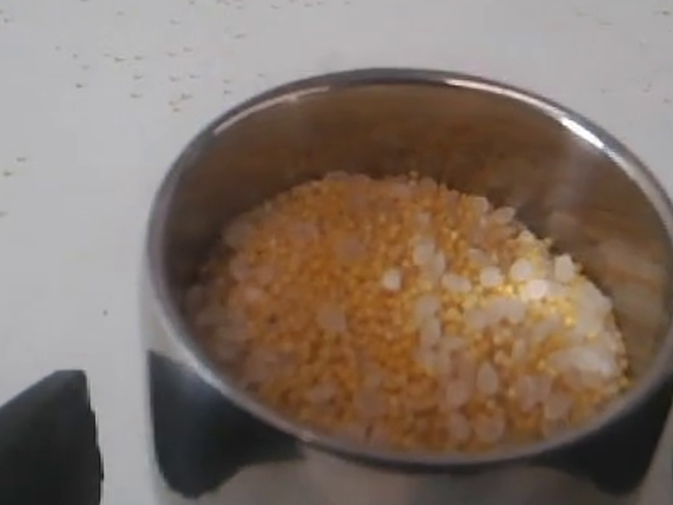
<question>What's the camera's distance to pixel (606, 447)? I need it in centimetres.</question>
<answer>8.5</answer>
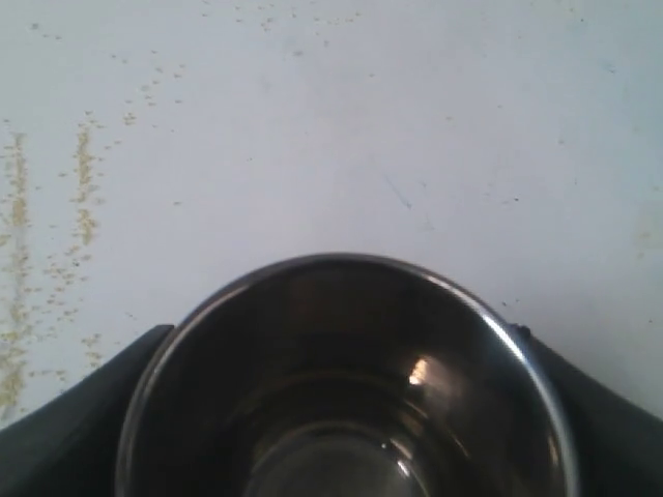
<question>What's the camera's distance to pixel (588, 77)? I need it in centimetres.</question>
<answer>22.5</answer>
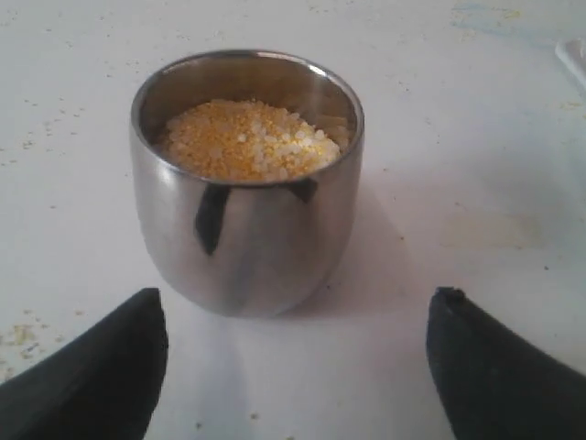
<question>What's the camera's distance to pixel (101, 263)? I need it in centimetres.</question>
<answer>17.6</answer>
